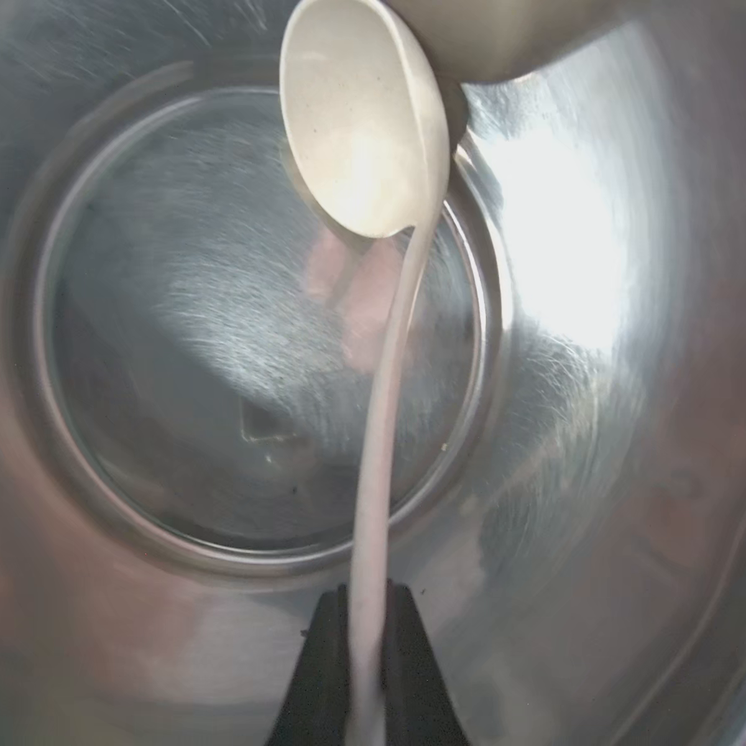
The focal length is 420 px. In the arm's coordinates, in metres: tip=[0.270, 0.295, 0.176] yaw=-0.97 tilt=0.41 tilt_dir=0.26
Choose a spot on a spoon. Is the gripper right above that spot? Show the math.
Spoon: pixel (355, 48)
Spot straight below the gripper: (364, 616)
Gap right in the image: about 0.002 m
Gap up in the image: about 0.136 m
Image right, in the arm's axes = (cos(yaw), sin(yaw)) = (cos(-0.97), sin(-0.97)) = (0.565, -0.825)
Image up, in the arm's axes = (-sin(yaw), cos(yaw)) = (0.825, 0.565)
Move = gap right * image right + gap up * image up = 0.002 * (0.565, -0.825) + 0.136 * (0.825, 0.565) = (0.113, 0.075) m
Target = tip + move = (0.270, 0.295) + (0.113, 0.075) = (0.383, 0.370) m
Distance to move = sqrt(0.113^2 + 0.075^2) = 0.136 m
Lined up (within 0.02 m)? 0.136 >= 0.02, so no
